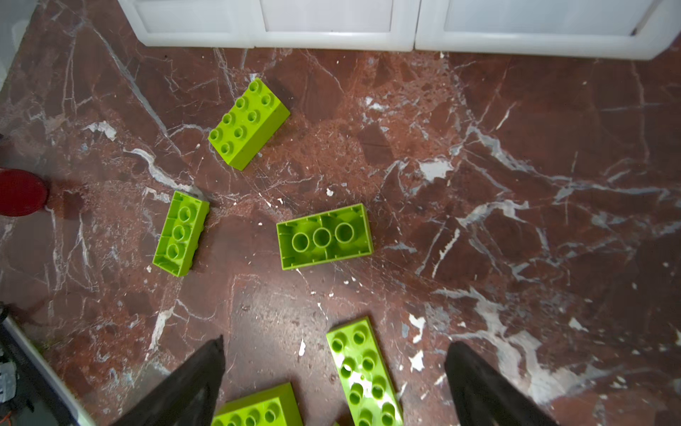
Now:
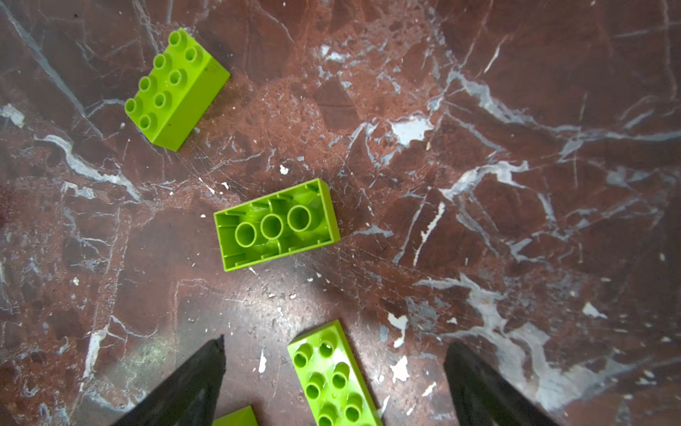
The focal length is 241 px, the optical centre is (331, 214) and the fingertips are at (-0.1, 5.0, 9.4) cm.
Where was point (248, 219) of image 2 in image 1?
[302, 230]
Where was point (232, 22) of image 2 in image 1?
[294, 72]
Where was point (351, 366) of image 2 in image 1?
[378, 354]
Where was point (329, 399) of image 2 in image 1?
[357, 381]
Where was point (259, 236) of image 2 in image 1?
[311, 244]
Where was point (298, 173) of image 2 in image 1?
[341, 196]
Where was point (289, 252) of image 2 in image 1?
[334, 258]
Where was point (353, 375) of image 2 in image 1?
[380, 361]
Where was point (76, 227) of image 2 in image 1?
[152, 225]
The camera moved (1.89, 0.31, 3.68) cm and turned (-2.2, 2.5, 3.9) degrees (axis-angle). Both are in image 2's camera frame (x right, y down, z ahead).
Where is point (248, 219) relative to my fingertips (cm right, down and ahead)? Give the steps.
In image 1: (302, 230)
Lens distortion: small
Corrected for the turn = (302, 230) rotated by (2.2, -2.5, -3.9) degrees = (292, 223)
Parallax in x = 292 - 248 = 44 px
Pixels from centre = 292 - 331 = -39 px
Depth = (focal length * move right - pixels from centre * move ahead) / parallax = (241 * 1.89 - (-39) * 3.68) / 44 = (455.49 - (-143.52)) / 44 = 599.01 / 44 = 13.6 cm
Right of the camera = (x - centre x) * depth / focal length = (248 - 331) * 13.6 / 241 = -4.7 cm
Down from the camera = (y - centre y) * depth / focal length = (219 - 214) * 13.6 / 241 = 0.3 cm
Offset = (right, down, depth) - fingertips = (-4.7, 0.3, 13.6) - (-0.1, 5.0, 9.4) = (-4.6, -4.7, 4.2) cm
Between the fingers? no
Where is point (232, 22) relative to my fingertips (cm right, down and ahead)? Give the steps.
In image 1: (294, 72)
Lens distortion: small
Corrected for the turn = (294, 72) rotated by (2.2, -2.5, -3.9) degrees = (272, 61)
Parallax in x = 272 - 232 = 40 px
Pixels from centre = 272 - 331 = -59 px
Depth = (focal length * move right - pixels from centre * move ahead) / parallax = (241 * 1.89 - (-59) * 3.68) / 40 = (455.49 - (-217.12)) / 40 = 672.61 / 40 = 16.8 cm
Right of the camera ~ -6.9 cm
Down from the camera ~ -12.6 cm
Offset = (right, down, depth) - fingertips = (-6.9, -12.6, 16.8) - (-0.1, 5.0, 9.4) = (-6.8, -17.6, 7.4) cm
Between the fingers? no
